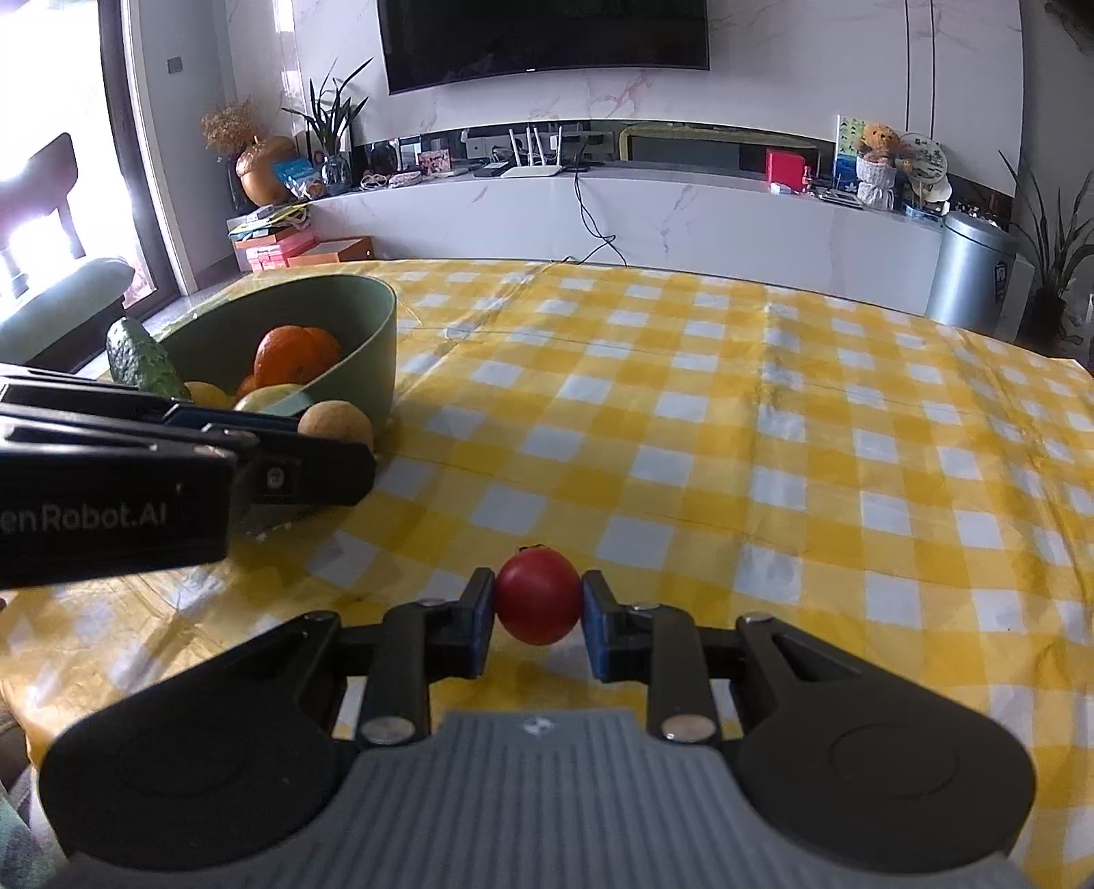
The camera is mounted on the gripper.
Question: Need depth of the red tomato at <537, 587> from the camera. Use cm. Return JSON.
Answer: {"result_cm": 13.2}

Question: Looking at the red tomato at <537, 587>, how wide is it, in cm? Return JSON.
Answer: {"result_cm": 2.5}

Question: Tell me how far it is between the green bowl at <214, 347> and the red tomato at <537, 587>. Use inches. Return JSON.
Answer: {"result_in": 12.3}

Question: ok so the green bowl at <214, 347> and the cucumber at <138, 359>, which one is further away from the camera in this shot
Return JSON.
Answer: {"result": "green bowl"}

